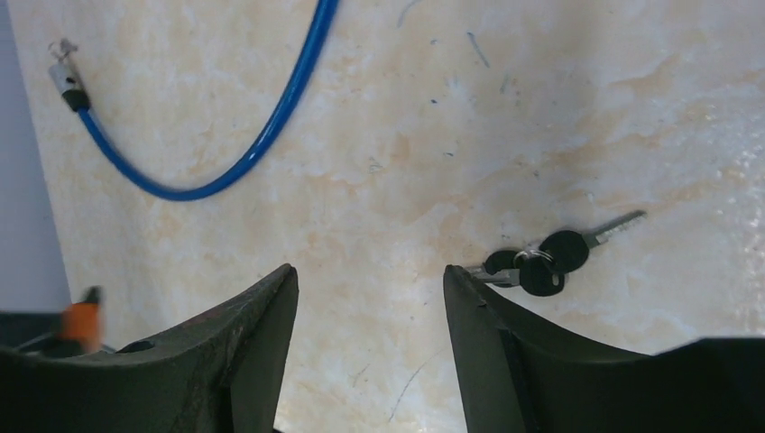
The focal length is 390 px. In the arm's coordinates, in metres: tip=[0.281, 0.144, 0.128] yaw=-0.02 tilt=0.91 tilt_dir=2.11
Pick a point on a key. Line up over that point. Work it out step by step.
Key: pixel (543, 283)
Where the gripper would land: (478, 231)
Gap right in the image ~ 0.041 m
Gap up in the image ~ -0.023 m
Image right, in the arm's axes = (cos(yaw), sin(yaw)) = (cos(-0.02), sin(-0.02)) = (1.000, -0.020)
Image up, in the arm's axes = (-sin(yaw), cos(yaw)) = (0.020, 1.000)
Move = gap right * image right + gap up * image up = 0.041 * (1.000, -0.020) + (-0.023) * (0.020, 1.000) = (0.041, -0.024) m
New position = tip + move = (0.281, 0.144) + (0.041, -0.024) = (0.322, 0.120) m
Distance to move = sqrt(0.041**2 + (-0.024)**2) = 0.048 m
Lined up before moving (within 0.02 m)? 0.048 >= 0.02, so no
